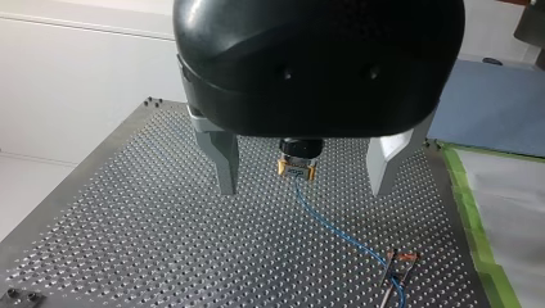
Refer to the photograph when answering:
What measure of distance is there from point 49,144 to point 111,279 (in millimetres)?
1529

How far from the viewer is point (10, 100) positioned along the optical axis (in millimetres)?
1739

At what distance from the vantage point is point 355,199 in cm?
81.6

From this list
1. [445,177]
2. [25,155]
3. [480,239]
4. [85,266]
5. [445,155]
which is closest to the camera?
[85,266]

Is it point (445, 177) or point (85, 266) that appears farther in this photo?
point (445, 177)

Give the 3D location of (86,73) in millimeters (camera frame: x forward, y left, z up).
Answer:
(1622, 786, 383)

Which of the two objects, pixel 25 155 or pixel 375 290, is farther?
pixel 25 155

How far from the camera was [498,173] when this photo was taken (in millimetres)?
970

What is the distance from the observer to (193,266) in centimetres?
62.6

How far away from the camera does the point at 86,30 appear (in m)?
1.522

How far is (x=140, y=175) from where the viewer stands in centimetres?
80.8

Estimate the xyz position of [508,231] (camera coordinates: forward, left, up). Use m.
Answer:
(0.784, -0.463, -0.131)

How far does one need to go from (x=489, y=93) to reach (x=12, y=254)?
136.9 centimetres

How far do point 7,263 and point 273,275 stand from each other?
1.330 feet

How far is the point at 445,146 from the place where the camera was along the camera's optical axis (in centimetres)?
105.3

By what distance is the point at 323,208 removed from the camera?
77.8 centimetres

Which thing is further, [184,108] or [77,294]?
[184,108]

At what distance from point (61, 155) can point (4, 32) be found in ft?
1.920

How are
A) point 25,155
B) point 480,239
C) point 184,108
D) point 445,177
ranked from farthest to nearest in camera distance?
point 25,155, point 184,108, point 445,177, point 480,239

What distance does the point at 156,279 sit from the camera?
0.598m

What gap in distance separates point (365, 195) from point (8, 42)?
5.236 ft

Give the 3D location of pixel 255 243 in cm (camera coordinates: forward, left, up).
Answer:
(68.1, 3.8, -13.5)

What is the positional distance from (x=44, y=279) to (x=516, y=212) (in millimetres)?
905
